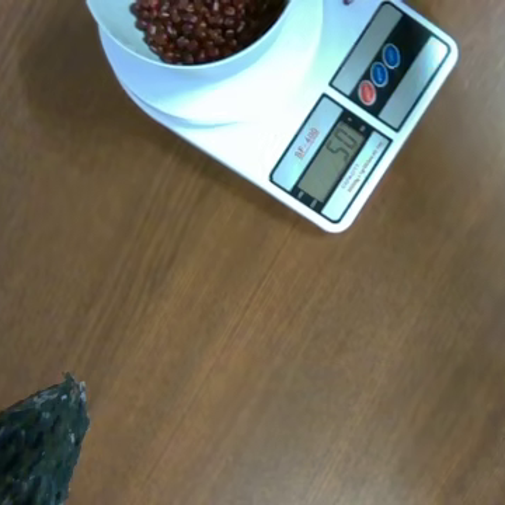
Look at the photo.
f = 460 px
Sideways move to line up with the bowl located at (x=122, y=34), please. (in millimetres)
99 millimetres left.
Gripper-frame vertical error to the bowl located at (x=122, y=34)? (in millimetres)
71 millimetres up.
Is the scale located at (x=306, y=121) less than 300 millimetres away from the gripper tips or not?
Yes.
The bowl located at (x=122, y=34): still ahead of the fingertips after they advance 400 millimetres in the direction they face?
No.
